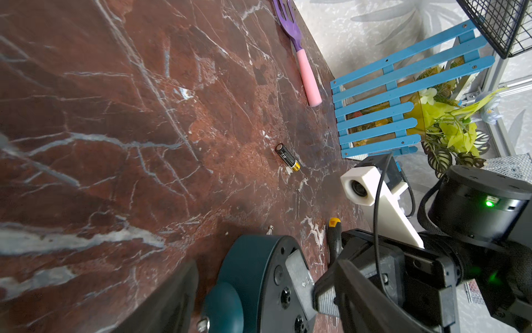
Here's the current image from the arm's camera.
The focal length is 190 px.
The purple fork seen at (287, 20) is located 40.2 cm from the end effector's fingertips.
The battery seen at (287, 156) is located 18.2 cm from the end effector's fingertips.
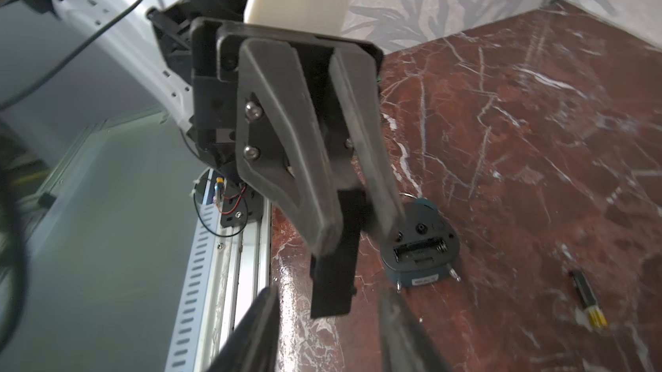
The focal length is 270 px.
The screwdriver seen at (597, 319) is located 32.2 cm from the end effector's fingertips.
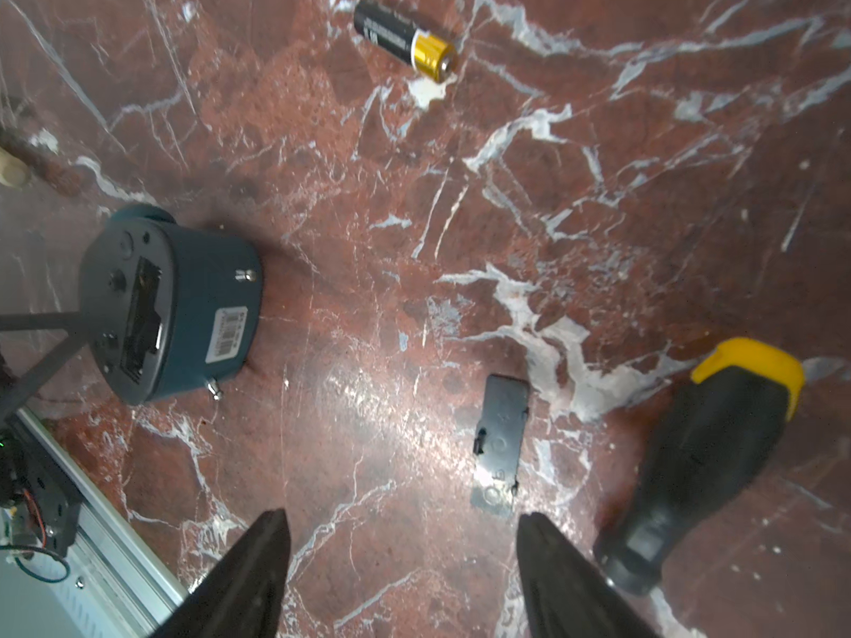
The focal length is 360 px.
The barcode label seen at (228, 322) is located 14.2 cm from the end effector's fingertips.
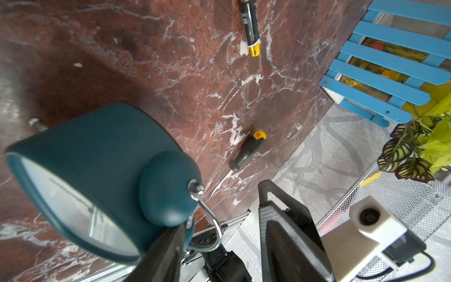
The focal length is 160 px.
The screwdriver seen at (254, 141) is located 19.9 cm from the end effector's fingertips.
